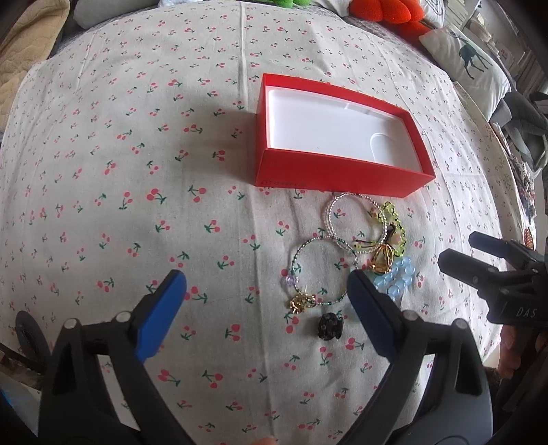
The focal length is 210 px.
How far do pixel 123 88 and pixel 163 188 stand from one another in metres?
0.18

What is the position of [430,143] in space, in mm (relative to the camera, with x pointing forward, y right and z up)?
(254, 273, 119)

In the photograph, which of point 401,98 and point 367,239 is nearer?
point 367,239

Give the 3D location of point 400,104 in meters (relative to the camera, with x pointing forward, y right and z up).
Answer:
(0.278, 0.241, 0.196)

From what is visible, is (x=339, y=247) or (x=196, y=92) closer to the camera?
(x=339, y=247)

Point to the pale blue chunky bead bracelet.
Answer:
(397,275)

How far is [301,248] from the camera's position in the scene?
17.1 centimetres

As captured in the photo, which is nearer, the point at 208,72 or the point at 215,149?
the point at 215,149

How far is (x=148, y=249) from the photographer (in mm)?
145

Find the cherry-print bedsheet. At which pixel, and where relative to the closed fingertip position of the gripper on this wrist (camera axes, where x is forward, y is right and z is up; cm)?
(136, 170), offset (3.3, -11.6, 7.5)

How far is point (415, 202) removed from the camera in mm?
209

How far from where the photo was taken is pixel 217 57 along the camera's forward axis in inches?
9.12

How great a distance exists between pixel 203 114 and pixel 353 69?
27.4cm

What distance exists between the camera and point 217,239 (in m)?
0.16

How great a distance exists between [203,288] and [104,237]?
3.86 inches

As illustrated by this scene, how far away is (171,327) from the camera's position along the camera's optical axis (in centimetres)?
13.2

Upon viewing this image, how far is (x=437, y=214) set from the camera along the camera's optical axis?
0.686 feet

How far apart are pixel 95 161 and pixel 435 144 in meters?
0.48

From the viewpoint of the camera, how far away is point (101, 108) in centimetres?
18.1
